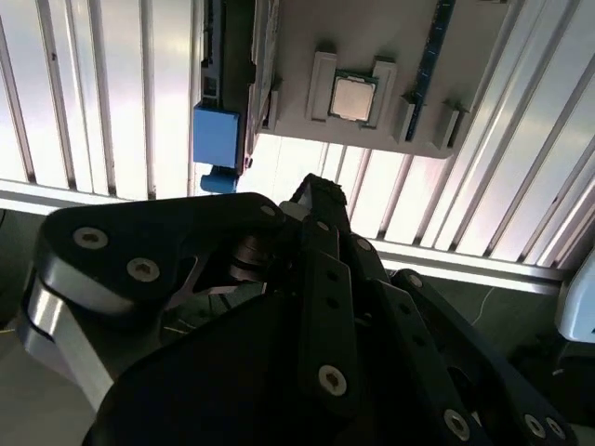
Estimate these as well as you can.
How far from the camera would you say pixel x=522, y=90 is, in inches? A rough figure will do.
12 inches
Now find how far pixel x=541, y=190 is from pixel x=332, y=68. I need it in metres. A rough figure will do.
0.24 metres
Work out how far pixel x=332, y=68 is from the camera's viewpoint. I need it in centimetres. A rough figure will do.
29 centimetres
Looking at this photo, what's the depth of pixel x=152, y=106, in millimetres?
326 millimetres
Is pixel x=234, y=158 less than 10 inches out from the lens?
yes
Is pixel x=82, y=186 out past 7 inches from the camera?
yes
